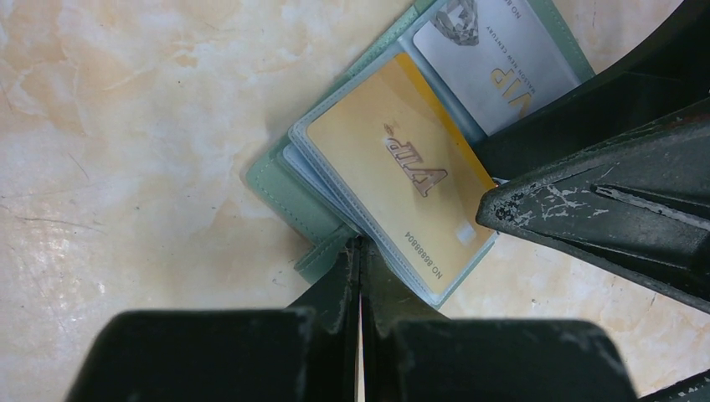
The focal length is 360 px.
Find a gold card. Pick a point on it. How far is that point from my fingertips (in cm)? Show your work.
Where the fingertips would meet: pixel (360, 248), depth ~ 14.9 cm
Gold card: pixel (385, 136), depth ~ 14.0 cm
Forward = object depth - fingertip depth = 14.0 - 14.9 = -0.9 cm
Right of the fingertips ~ 1.0 cm
Down from the fingertips ~ -4.4 cm
Distance = sqrt(forward**2 + right**2 + down**2) = sqrt((-0.9)**2 + 1.0**2 + (-4.4)**2) = 4.6 cm
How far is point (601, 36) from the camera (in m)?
0.19
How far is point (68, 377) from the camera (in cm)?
12.8
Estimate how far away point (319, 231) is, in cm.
15.1
